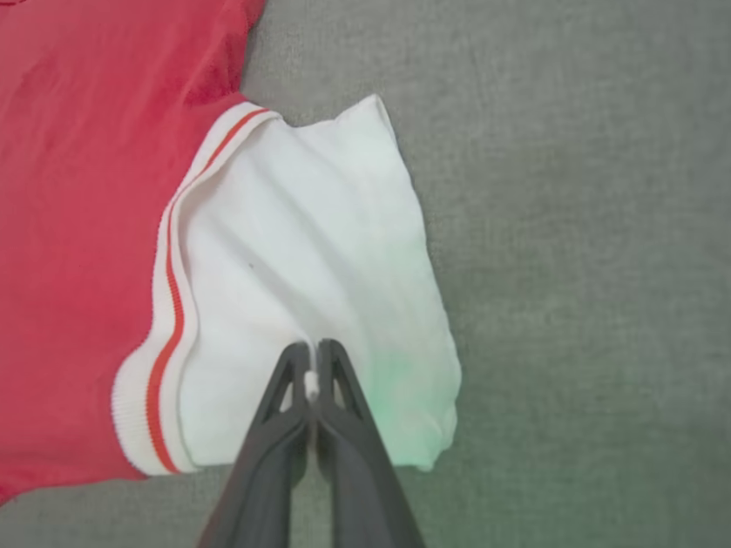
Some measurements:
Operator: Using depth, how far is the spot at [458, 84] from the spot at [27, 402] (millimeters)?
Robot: 230 millimeters
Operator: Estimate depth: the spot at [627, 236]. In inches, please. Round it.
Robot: 6 inches
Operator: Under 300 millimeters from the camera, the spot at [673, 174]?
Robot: yes
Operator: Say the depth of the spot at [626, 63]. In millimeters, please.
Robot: 172 millimeters
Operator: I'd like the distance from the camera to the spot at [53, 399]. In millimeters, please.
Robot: 163 millimeters
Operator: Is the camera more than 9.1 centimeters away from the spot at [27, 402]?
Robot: yes
